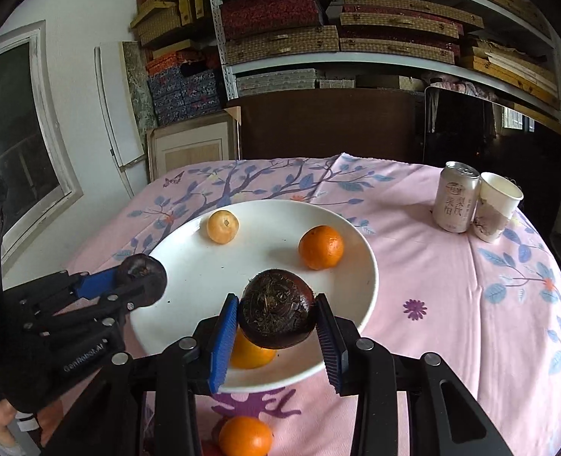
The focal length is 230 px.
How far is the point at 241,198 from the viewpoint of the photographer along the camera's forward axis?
16.19 inches

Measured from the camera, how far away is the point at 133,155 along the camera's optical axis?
1208 millimetres

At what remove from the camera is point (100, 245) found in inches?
13.52

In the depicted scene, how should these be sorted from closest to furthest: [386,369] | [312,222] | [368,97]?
[386,369] → [312,222] → [368,97]

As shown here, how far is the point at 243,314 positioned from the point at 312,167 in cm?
39.0

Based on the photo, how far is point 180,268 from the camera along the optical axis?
27.0 cm

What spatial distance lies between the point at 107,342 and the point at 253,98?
1162 millimetres

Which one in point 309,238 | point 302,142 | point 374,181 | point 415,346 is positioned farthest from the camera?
point 302,142

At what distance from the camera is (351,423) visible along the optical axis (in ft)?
0.392

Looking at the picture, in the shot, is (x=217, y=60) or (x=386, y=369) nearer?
(x=386, y=369)

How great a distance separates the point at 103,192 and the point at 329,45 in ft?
4.538

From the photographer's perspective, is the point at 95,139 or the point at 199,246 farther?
the point at 95,139

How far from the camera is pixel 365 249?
225 mm

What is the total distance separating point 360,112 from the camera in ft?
2.937

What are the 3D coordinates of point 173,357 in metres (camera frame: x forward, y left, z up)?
(0.064, 0.036, -0.043)

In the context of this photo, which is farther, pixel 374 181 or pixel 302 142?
pixel 302 142

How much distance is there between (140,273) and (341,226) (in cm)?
21.3

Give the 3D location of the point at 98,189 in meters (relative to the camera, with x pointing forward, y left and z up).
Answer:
(1.013, 1.026, 0.237)

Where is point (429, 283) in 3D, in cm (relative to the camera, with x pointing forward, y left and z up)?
(21.1, -16.2, -5.8)

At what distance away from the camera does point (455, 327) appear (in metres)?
0.162

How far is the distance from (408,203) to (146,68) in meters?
1.667

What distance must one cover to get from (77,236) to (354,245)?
4.395 ft

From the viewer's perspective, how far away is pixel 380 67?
86.8 cm
